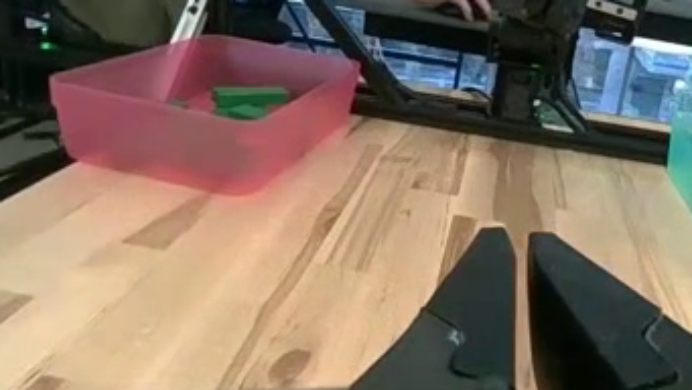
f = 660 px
* **z offset the spot at (145,53) from the spot at (386,370) (cm):** 60.6
* **the spot at (116,187) distance from viewpoint (cm):** 55.6
* **the spot at (264,238)/the spot at (169,309) farther from lens:** spot at (264,238)
* **the spot at (246,305) observed depth (cm):** 42.0
